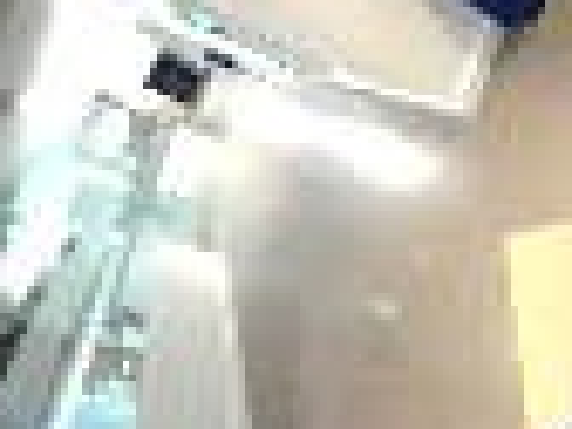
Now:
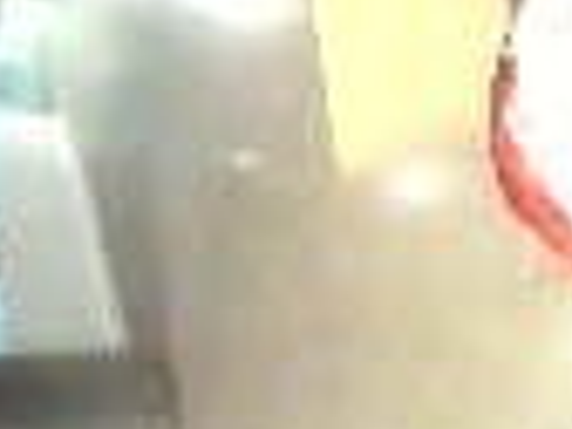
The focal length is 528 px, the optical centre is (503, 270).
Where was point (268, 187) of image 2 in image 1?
[411, 356]
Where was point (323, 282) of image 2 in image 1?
out of view
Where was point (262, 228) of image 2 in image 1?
[401, 393]
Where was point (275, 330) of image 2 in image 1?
out of view
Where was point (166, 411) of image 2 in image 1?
out of view
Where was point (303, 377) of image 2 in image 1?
out of view
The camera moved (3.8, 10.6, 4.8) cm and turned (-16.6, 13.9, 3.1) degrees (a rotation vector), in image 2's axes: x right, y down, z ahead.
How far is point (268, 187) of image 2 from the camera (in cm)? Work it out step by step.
In image 1: (411, 356)
Lens distortion: too large to triangulate
Depth by eye: about 193.3 cm
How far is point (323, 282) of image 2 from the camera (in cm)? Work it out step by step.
In image 1: out of view, so can't triangulate
Depth by eye: about 178.5 cm
